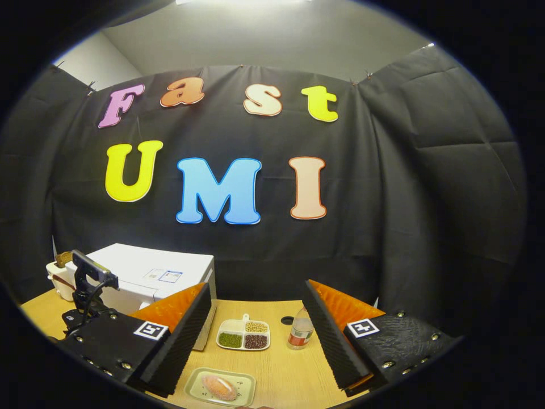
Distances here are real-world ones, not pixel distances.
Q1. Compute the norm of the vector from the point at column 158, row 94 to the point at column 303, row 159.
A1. 82.8 cm

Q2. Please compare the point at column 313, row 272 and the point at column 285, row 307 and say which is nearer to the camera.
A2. The point at column 285, row 307

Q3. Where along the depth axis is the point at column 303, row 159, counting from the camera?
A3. 75.3 cm

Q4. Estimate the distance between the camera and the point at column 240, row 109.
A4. 70.5 cm

